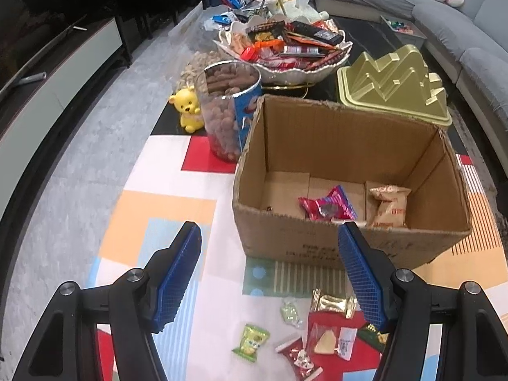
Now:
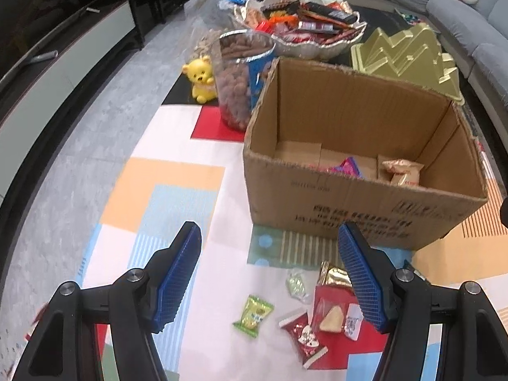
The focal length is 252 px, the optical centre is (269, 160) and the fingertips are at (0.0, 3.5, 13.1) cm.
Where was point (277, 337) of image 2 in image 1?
[275, 360]
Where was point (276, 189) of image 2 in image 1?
[266, 232]
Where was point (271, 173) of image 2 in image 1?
[260, 221]
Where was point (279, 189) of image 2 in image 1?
[268, 232]
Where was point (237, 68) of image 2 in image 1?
[223, 101]
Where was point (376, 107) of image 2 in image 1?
[362, 138]
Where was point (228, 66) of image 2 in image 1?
[214, 100]
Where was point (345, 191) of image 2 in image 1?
[331, 235]
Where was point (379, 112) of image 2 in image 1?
[366, 142]
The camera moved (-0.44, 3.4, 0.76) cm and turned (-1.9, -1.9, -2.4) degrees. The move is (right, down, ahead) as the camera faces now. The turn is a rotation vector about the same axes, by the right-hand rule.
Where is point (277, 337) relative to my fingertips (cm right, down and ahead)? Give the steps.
In image 1: (275, 360)
Lens distortion: too large to triangulate
Estimated depth ≈ 23.3 cm
Right of the camera ≈ 1.0 cm
Down from the camera ≈ 19.8 cm
From the fingertips = (right, down, depth) - fingertips = (1.0, 19.8, 23.3) - (0.0, 3.5, 13.1) = (1.0, 16.3, 10.2) cm
If I closed now, would that point be between the fingertips? no
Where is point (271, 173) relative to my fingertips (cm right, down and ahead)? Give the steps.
In image 1: (260, 221)
Lens distortion: small
With the camera's turn undone = (260, 221) rotated by (1.9, 1.9, 2.4) degrees = (266, 212)
Shift in y = 212 - 173 = 39 px
Pixels from centre = 212 - 160 = 52 px
Depth = (focal length · move down - pixels from centre · move ahead) / shift = (252 · 3.4 - 52 · 0.76) / 39 = (856.8 - 39.52) / 39 = 817.28 / 39 = 21.0 cm
Right of the camera = (x - centre x) · depth / focal length = (271 - 269) · 21.0 / 252 = 0.2 cm
Down from the camera = (y - centre y) · depth / focal length = (173 - 160) · 21.0 / 252 = 1.1 cm
From the fingertips = (right, down, depth) - fingertips = (0.2, 1.1, 21.0) - (0.0, 3.5, 13.1) = (0.2, -2.4, 7.9) cm
If I closed now, would that point be between the fingertips? no
